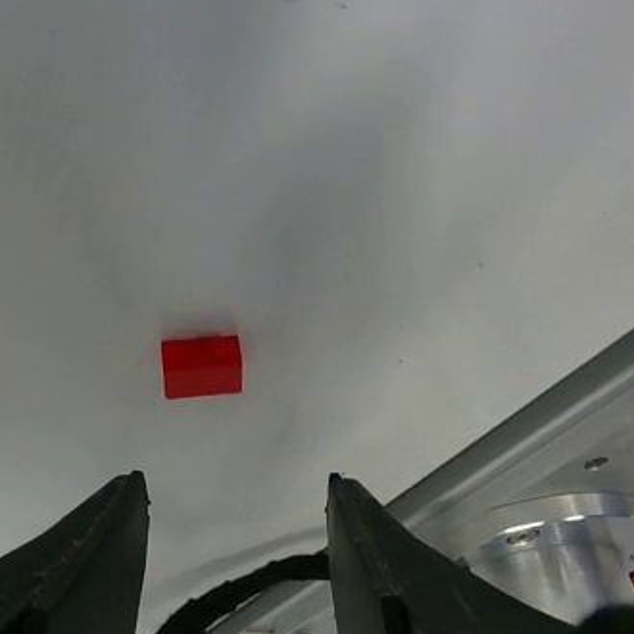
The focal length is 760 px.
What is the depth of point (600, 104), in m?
0.12
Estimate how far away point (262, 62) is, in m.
0.10
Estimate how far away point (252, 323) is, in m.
0.15
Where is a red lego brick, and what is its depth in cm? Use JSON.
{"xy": [198, 365], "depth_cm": 14.8}
